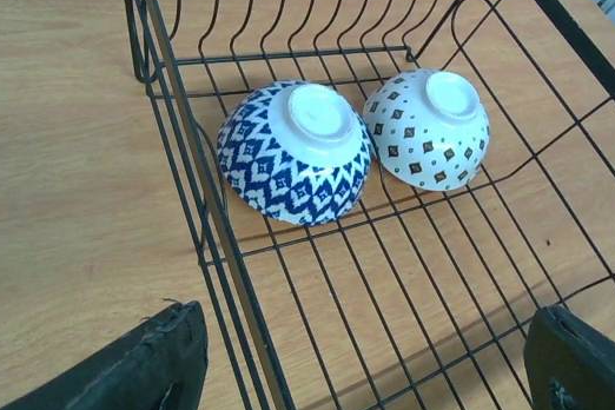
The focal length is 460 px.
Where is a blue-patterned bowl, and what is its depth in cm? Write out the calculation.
Position in the image: (293, 153)
Edge pixels: (245, 100), (352, 206)
Size in the image = √((352 - 245)² + (206 - 100)²) = 151 px
Real size ≈ 10.6 cm
Distance = focal length · real size / size in the image = 460 · 10.6 / 151 = 32.3 cm
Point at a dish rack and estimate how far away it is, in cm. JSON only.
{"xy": [372, 329], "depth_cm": 32.6}
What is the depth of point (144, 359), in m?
0.070
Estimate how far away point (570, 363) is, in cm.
7.5
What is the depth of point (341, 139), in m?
0.311
